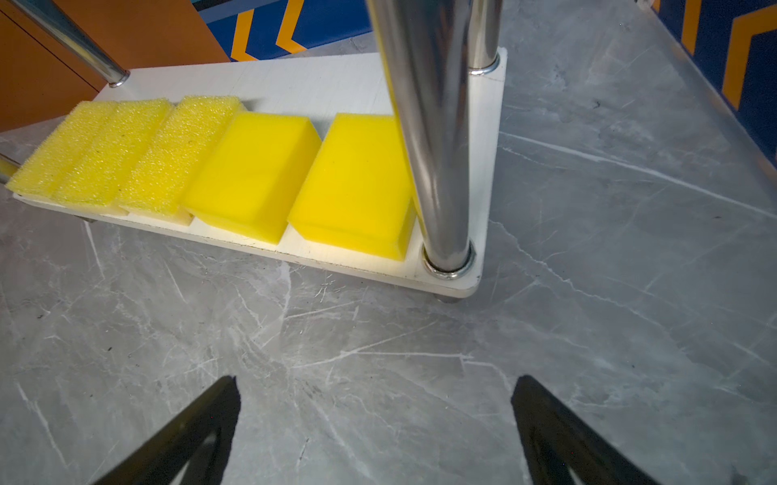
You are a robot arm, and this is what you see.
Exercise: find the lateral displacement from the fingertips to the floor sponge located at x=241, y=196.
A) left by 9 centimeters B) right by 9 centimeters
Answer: A
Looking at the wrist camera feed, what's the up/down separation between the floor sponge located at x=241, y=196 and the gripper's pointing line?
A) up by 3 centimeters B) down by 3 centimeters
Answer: A
